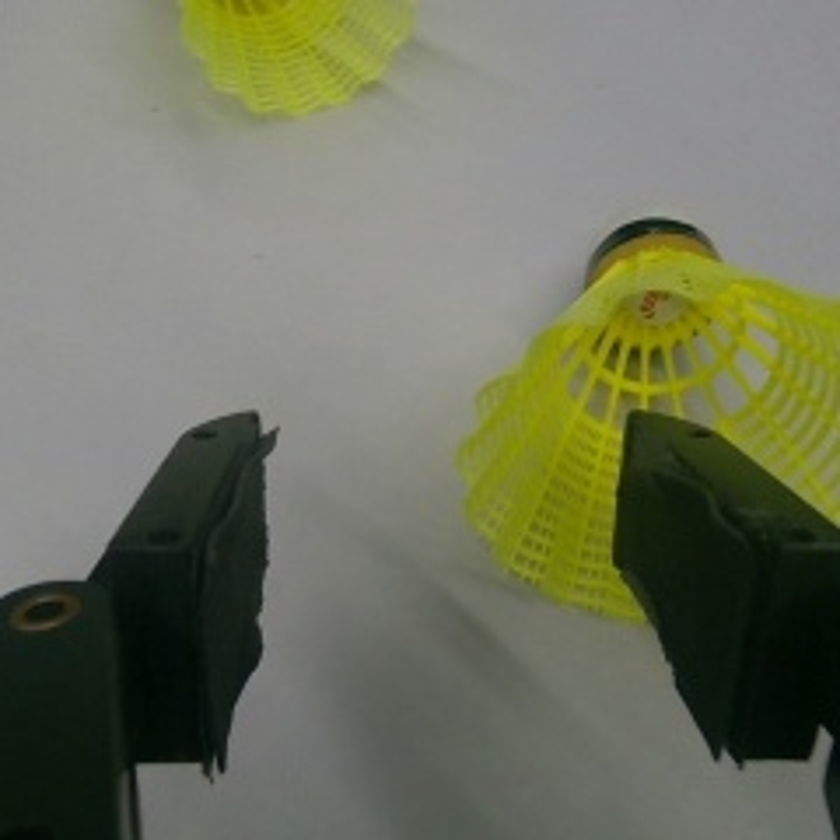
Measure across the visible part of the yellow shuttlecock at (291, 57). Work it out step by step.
Actual size ≈ 4.9 cm
Endpoints: (201, 57), (386, 57)
Size in pixels = 386 − 201 = 185 px
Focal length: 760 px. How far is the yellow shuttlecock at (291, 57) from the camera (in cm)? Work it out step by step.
Distance from the camera = focal length × actual size ÷ size in pixels = 760 × 4.9 ÷ 185 = 20.1 cm
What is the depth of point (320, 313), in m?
0.16
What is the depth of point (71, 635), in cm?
6.1
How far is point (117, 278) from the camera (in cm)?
16.5
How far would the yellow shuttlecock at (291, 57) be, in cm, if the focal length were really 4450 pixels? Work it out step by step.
Distance from the camera = focal length × actual size ÷ size in pixels = 4450 × 4.9 ÷ 185 = 117.9 cm
